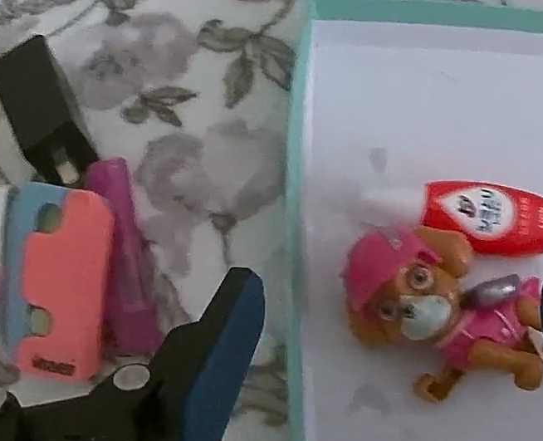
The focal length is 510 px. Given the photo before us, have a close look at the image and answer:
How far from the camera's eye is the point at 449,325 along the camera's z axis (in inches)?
6.07

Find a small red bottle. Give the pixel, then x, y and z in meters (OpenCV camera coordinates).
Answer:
(489, 219), at (0.077, 0.001, 0.171)

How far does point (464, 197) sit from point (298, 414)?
9.6 cm

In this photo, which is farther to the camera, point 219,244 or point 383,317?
point 219,244

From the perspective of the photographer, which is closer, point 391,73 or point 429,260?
point 429,260

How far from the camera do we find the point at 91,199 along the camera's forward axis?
176 millimetres

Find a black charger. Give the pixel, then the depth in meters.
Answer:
(36,105), 0.188 meters

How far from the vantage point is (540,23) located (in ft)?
0.66

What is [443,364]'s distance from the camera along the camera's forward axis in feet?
0.57

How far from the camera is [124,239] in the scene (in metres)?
0.20

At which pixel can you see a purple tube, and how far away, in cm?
[124, 257], 19.2 cm

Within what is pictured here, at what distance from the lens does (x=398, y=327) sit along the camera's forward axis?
0.15 meters

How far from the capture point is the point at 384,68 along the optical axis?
220 millimetres

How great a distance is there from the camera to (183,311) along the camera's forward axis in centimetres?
19.4

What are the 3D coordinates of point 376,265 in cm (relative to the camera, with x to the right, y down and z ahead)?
(3.2, 1.4, 15.4)

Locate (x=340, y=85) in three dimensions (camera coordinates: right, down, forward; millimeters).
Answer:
(30, -59, 219)

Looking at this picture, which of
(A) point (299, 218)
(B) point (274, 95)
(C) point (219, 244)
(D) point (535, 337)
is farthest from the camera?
(B) point (274, 95)

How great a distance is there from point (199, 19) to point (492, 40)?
14.6 cm

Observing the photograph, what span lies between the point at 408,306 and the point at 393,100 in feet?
0.34

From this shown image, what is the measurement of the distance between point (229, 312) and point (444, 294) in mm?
80
